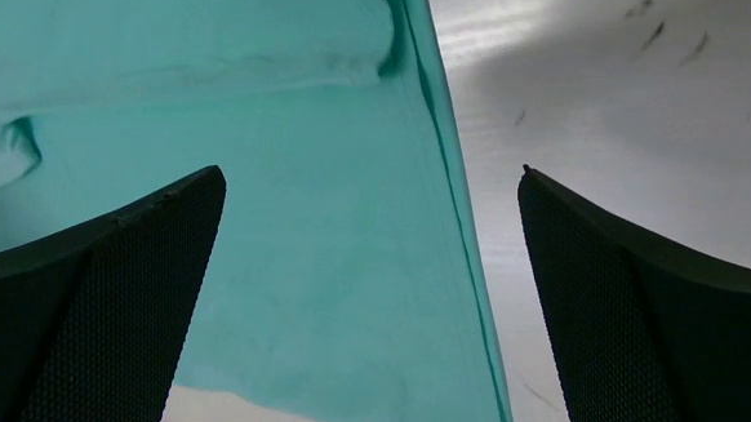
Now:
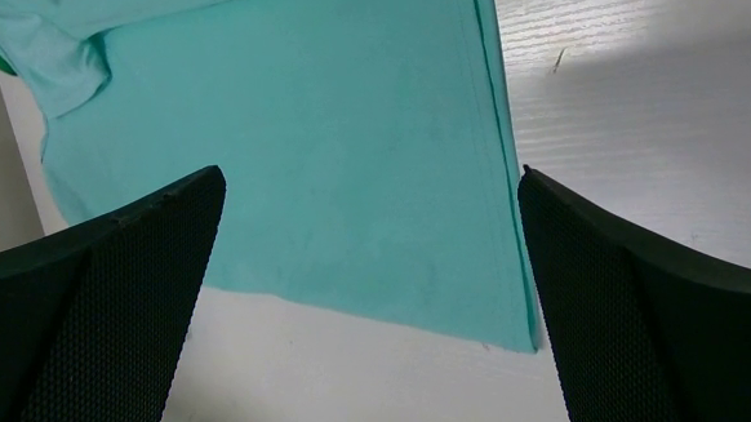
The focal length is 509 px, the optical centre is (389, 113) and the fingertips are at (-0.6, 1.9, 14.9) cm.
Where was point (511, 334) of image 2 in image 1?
out of view
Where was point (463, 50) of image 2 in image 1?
[428, 185]
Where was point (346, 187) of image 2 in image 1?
[310, 300]
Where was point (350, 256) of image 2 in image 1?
[317, 366]
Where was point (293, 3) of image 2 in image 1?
[243, 117]
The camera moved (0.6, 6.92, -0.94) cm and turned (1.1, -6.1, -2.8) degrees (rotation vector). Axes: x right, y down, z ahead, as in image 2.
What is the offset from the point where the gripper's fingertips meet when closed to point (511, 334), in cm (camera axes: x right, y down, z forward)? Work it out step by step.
Same point in image 1: out of view, so can't triangulate
Estimated depth: about 25.8 cm
Right of the camera = (x - centre x) * depth / focal length = (511 - 389) * 25.8 / 509 = 6.2 cm
Down from the camera = (y - centre y) * depth / focal length = (334 - 113) * 25.8 / 509 = 11.2 cm
From the fingertips = (right, down, depth) - fingertips = (6.2, 11.2, 25.8) - (-0.6, 1.9, 14.9) = (6.8, 9.3, 10.9) cm
Between the fingers? no
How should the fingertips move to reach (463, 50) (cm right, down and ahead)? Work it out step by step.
Same point in image 1: (428, 185)
Lens distortion: small
Without the rotation = (428, 185) rotated by (-1.1, 6.1, 2.8) degrees = (479, 199)
Shift in y = 199 - 50 = 149 px
Pixels from centre = 199 - 113 = 86 px
Depth = (focal length * move down - pixels from centre * move ahead) / shift = (509 * 6.92 - 86 * (-0.94)) / 149 = (3522.28 - (-80.84)) / 149 = 3603.12 / 149 = 24.2 cm
Right of the camera = (x - centre x) * depth / focal length = (463 - 389) * 24.2 / 509 = 3.5 cm
Down from the camera = (y - centre y) * depth / focal length = (50 - 113) * 24.2 / 509 = -3.0 cm
From the fingertips = (right, down, depth) - fingertips = (3.5, -3.0, 24.2) - (-0.6, 1.9, 14.9) = (4.1, -4.9, 9.3) cm
Between the fingers? no
